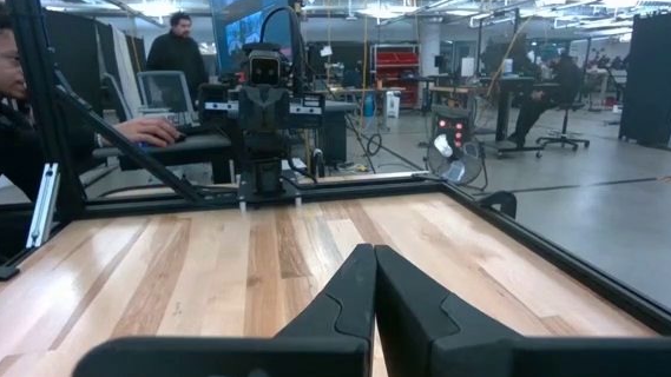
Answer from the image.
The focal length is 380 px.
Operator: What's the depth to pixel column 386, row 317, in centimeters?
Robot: 9 centimeters
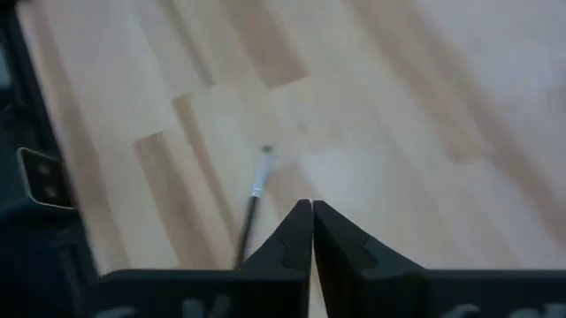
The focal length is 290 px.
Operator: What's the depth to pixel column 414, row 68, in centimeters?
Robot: 30 centimeters
